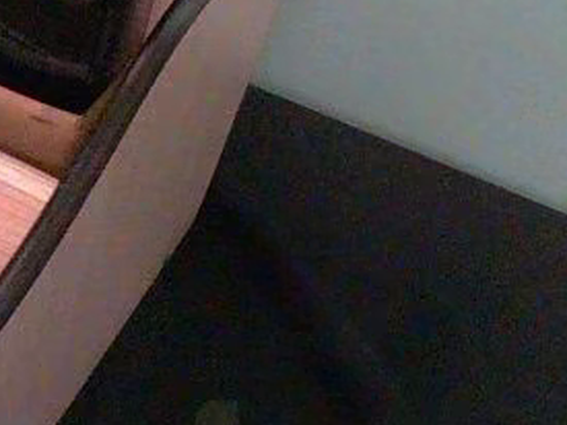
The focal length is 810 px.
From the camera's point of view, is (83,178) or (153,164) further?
(153,164)

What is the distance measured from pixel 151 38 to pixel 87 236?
0.042m

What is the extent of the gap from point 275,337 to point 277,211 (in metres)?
0.061

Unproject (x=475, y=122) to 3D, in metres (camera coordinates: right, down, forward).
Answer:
(0.092, -0.043, 0.383)

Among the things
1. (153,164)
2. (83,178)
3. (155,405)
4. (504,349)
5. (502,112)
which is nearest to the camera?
(83,178)

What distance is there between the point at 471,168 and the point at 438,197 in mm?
39

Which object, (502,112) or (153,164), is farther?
(502,112)

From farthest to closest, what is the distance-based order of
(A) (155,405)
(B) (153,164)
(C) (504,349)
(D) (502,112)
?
(D) (502,112), (C) (504,349), (A) (155,405), (B) (153,164)

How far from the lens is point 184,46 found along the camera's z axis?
0.544 ft

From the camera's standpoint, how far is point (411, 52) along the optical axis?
366 mm

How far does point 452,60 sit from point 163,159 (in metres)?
0.201

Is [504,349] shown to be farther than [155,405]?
Yes

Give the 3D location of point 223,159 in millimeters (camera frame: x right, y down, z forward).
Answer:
(-24, -22, 341)

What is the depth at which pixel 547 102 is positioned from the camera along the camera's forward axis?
36.7cm

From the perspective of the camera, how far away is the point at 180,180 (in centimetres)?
24.1

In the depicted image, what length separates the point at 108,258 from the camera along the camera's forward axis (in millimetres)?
197

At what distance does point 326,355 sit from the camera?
0.952 ft

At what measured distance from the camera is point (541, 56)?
353mm

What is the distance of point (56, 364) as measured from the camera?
7.84 inches

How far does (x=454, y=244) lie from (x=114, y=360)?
16.0cm

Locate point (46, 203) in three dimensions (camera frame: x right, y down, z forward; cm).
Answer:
(-4.1, -0.2, 14.7)

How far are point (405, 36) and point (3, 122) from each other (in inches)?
8.93

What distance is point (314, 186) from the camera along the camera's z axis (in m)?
0.348
